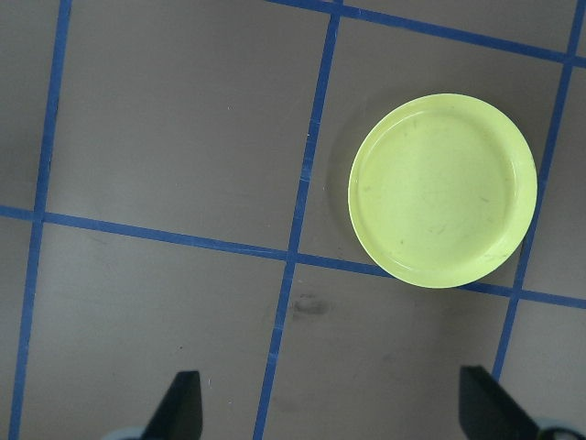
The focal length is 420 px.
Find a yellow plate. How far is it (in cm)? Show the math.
Position in the image: (442, 192)
Endpoints: (398, 279), (486, 102)
Span in pixels = sqrt((486 - 398)**2 + (279 - 102)**2) = 198 px
Physical span ~ 18.6 cm
Depth = focal length * physical span / span in pixels = 420 * 18.6 / 198 = 39.5 cm
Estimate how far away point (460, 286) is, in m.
0.43
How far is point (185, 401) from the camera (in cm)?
12.6
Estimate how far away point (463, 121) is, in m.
0.41
